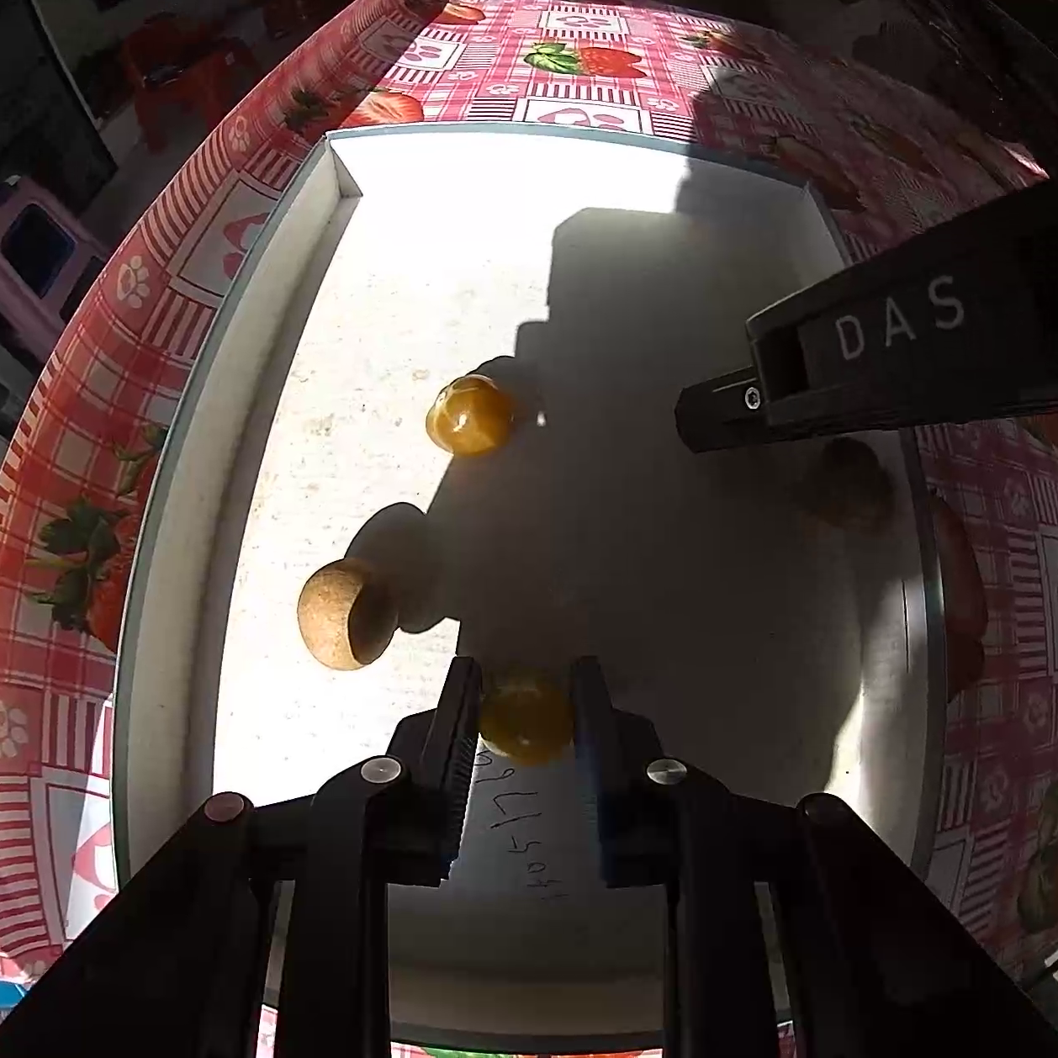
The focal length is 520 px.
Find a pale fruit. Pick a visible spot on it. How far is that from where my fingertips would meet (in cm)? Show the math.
Where the fingertips would meet: pixel (526, 674), depth ≈ 13.1 cm
Pale fruit: pixel (346, 608), depth ≈ 11.2 cm
Ahead = object depth − fingertip depth = 11.2 − 13.1 = -1.9 cm
Right of the fingertips ≈ -4.1 cm
Down from the fingertips ≈ -1.9 cm
Straight-line distance = √(ahead² + right² + down²) = √((-1.9)² + (-4.1)² + (-1.9)²) = 4.9 cm
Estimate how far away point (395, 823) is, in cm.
6.9
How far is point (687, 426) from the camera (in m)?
0.138
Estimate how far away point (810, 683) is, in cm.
13.0
